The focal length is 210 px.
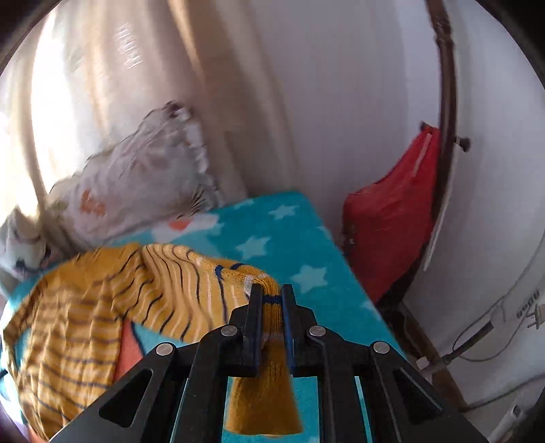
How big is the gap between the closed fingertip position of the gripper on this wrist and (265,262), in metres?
0.196

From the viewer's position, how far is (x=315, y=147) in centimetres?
44.8

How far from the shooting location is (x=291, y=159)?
46.5 cm

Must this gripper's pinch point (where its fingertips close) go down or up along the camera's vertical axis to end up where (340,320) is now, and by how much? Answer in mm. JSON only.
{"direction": "down", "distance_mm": 70}

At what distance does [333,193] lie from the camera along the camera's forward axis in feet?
1.740

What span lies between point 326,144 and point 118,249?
538 millimetres

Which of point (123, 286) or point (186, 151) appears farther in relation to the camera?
point (186, 151)

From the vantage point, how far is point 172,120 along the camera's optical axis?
0.332 meters

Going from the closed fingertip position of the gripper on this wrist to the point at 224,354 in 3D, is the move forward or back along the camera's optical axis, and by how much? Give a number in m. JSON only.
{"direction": "back", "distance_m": 0.062}

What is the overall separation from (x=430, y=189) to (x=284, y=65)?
0.426 m

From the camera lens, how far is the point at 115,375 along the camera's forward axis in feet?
0.595

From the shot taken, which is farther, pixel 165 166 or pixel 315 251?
pixel 165 166

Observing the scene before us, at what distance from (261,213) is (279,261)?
14.0 centimetres

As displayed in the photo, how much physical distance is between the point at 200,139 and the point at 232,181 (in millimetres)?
126

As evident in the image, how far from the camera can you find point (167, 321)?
9.82 inches

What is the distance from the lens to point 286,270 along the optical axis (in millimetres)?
310

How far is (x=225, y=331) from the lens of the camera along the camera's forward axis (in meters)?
0.075

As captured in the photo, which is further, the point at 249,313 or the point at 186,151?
the point at 186,151

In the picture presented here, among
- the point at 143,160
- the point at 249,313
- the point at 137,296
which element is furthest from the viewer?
the point at 143,160

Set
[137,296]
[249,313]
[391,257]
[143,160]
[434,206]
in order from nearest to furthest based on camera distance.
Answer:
[249,313] < [137,296] < [143,160] < [434,206] < [391,257]

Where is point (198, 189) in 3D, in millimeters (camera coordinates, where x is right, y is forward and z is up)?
(-161, 446, 100)

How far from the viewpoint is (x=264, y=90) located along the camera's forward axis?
0.360 m

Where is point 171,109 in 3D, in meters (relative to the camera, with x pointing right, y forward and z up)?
(-0.186, 0.314, 0.237)

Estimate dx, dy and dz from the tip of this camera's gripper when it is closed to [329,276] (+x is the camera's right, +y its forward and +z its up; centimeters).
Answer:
(8.6, 16.2, -2.4)

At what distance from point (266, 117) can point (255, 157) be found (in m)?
0.095

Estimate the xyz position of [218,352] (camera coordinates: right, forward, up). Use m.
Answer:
(-0.018, 0.063, -0.041)

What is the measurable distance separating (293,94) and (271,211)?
26.0cm
